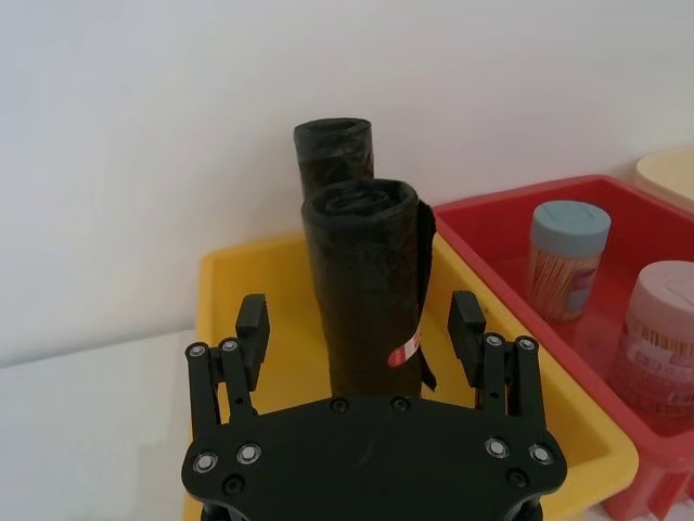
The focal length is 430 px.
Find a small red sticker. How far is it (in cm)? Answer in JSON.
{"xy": [405, 350], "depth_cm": 18.9}
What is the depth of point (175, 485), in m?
0.241
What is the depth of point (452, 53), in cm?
32.0
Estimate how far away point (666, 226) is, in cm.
32.8
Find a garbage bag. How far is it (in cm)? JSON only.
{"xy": [362, 294], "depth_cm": 16.6}
